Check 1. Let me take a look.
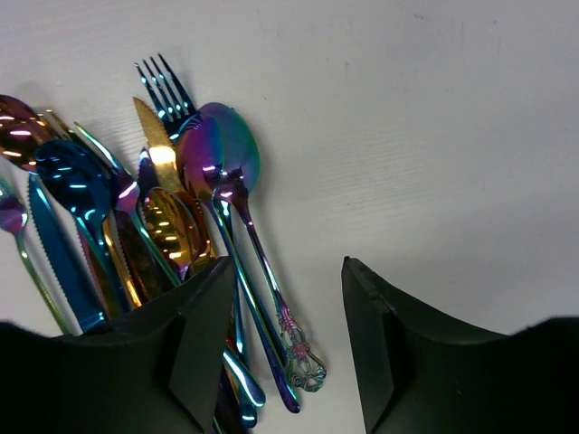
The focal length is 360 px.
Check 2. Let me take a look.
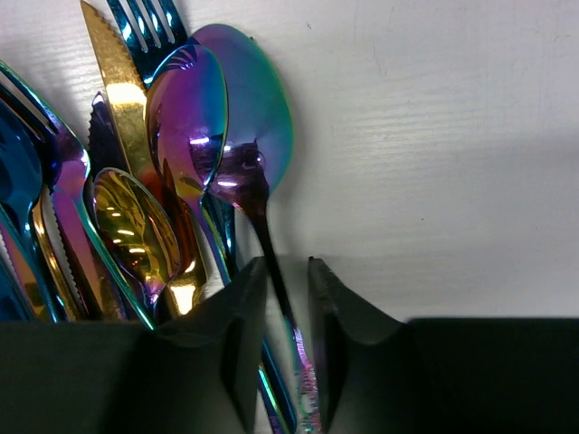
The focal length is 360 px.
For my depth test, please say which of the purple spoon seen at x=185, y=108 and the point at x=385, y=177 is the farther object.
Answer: The point at x=385, y=177.
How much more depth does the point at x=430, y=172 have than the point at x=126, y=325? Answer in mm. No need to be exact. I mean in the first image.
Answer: 148 mm.
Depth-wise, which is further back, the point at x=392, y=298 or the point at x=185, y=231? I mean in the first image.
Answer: The point at x=185, y=231.
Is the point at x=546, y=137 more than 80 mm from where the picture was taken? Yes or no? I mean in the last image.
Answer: Yes.
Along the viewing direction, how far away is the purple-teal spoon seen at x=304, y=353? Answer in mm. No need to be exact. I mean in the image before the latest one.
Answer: 236 mm.
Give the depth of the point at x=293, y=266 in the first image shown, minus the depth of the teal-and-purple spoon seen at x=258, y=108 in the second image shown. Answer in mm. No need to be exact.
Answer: 118 mm.
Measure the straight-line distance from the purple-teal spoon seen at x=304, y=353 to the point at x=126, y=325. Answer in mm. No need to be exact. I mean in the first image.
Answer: 178 mm.
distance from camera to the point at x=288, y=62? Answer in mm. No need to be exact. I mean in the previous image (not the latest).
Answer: 224 mm.
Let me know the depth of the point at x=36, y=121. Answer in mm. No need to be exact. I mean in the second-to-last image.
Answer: 218 mm.
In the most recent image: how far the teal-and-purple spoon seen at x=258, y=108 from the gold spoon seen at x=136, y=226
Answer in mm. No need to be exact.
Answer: 63 mm.
